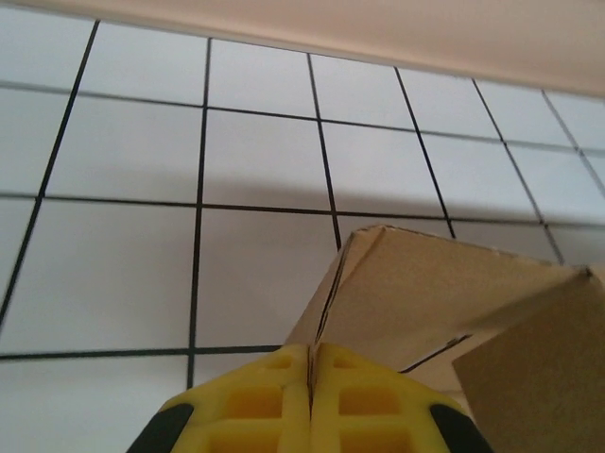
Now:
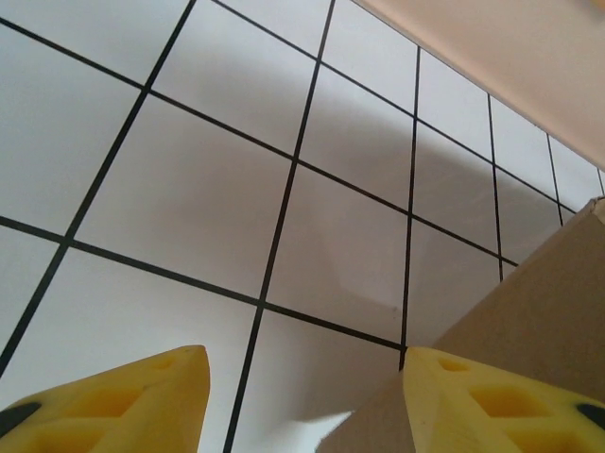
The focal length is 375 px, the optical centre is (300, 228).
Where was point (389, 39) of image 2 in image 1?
[275, 58]
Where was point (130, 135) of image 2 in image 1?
[33, 242]
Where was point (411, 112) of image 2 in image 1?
[313, 116]
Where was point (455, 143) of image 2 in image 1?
[368, 128]
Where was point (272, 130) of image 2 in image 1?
[170, 187]
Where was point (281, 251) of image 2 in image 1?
[202, 295]
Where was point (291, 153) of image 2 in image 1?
[194, 201]
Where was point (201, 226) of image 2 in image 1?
[117, 300]
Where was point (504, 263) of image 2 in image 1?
[453, 223]
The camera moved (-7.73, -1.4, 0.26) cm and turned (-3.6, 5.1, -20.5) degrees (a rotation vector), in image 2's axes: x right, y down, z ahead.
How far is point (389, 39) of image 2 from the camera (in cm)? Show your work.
In image 1: (275, 58)
Lens distortion: small
Without the rotation = (275, 58) rotated by (3.6, -5.1, 20.5) degrees = (308, 25)
Parallax in x = 308 - 389 = -81 px
Pixels from centre = 308 - 300 = 8 px
Depth = (focal length · move right - pixels from centre · move ahead) / parallax = (375 · (-7.73) - 8 · 0.26) / (-81) = (-2898.75 - 2.08) / (-81) = -2900.83 / (-81) = 35.8 cm
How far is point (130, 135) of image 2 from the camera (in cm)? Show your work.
In image 1: (33, 242)
Lens distortion: small
Without the rotation = (33, 242) rotated by (3.6, -5.1, 20.5) degrees = (-5, 111)
Parallax in x = -5 - 130 = -135 px
Pixels from centre = -5 - 300 = -305 px
Depth = (focal length · move right - pixels from centre · move ahead) / parallax = (375 · (-7.73) - (-305) · 0.26) / (-135) = (-2898.75 - (-79.3)) / (-135) = -2819.45 / (-135) = 20.9 cm
